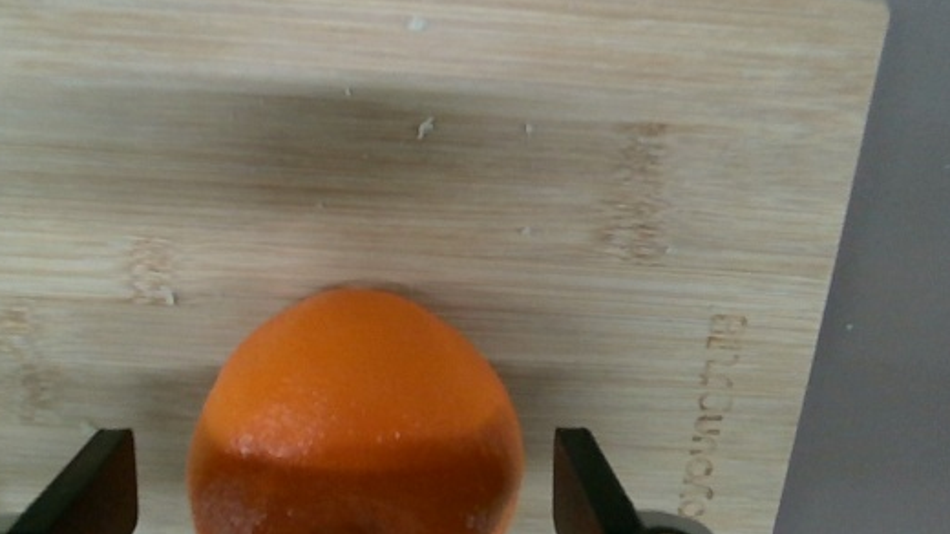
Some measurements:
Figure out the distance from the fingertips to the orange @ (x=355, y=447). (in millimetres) 30
